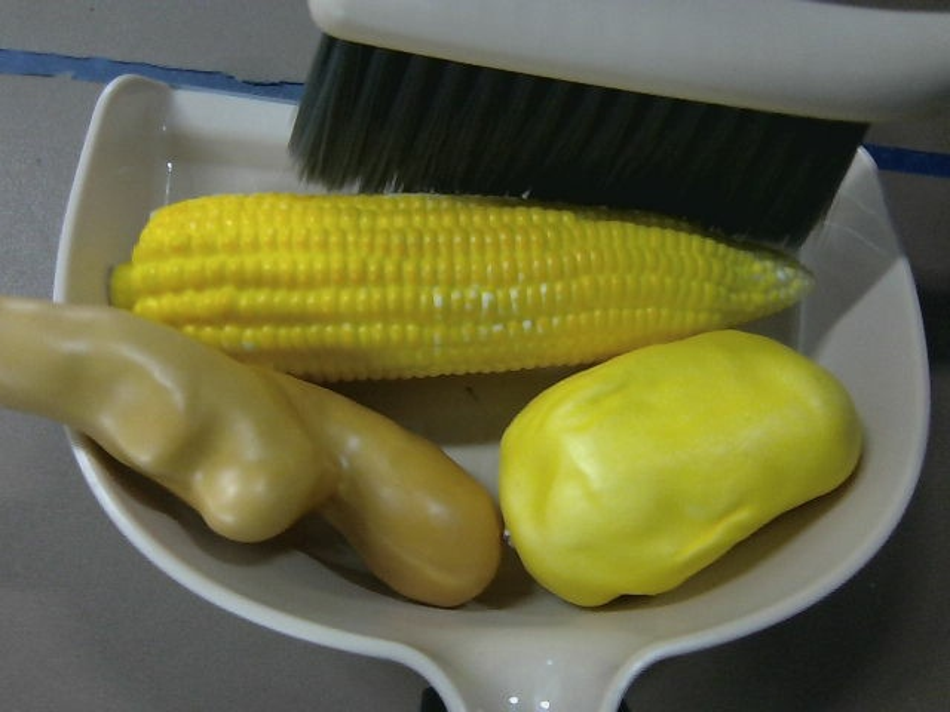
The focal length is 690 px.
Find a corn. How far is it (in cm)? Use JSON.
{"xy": [446, 291], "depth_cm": 16.7}
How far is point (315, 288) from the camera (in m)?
0.161
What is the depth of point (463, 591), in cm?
16.1
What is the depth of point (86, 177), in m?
0.183
